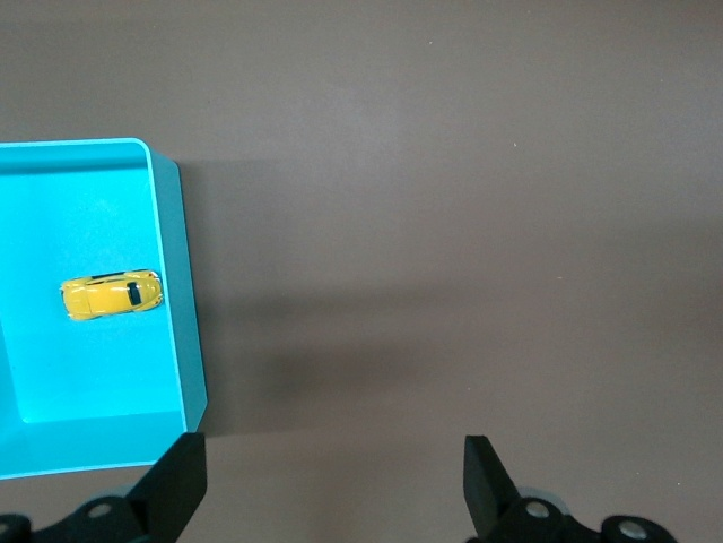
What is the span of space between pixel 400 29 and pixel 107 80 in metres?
0.329

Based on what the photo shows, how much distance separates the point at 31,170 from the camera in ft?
1.588

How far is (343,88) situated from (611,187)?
348 mm

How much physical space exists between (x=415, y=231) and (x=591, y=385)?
0.318m

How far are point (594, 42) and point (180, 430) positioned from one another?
0.662 metres

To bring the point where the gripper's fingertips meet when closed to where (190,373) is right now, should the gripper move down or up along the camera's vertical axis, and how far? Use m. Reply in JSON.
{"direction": "down", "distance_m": 0.044}

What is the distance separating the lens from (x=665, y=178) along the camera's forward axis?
54.3 centimetres

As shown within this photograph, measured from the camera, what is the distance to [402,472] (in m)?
0.582

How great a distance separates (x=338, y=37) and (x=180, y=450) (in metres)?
0.478

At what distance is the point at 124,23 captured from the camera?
0.469 m

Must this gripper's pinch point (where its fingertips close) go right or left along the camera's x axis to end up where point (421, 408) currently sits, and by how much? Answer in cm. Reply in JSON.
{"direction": "right", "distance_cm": 8.4}

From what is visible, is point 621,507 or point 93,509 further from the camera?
point 621,507

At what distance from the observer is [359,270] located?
0.533m

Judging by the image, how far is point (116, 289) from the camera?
1.565 ft

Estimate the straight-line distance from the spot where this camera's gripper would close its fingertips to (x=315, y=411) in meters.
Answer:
0.412

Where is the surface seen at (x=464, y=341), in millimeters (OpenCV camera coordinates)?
(127, 82, 558)

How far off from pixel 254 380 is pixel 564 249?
42.1 centimetres

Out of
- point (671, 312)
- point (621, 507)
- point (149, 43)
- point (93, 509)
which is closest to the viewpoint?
point (93, 509)

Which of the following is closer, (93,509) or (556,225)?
(93,509)

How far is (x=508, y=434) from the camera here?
1.919ft

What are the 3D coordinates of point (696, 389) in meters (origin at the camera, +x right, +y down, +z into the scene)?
(0.455, 0.155, 0.595)

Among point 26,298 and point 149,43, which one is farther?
point 26,298

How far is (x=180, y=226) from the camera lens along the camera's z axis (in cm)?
48.1

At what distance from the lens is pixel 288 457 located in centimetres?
56.6

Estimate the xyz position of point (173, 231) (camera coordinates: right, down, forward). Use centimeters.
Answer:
(-20.0, -4.7, 45.5)

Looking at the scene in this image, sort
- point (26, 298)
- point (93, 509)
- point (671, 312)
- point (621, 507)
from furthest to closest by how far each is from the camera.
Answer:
point (621, 507) > point (671, 312) > point (26, 298) > point (93, 509)

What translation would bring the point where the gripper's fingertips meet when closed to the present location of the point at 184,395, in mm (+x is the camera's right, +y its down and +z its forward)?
(-175, 60, 283)
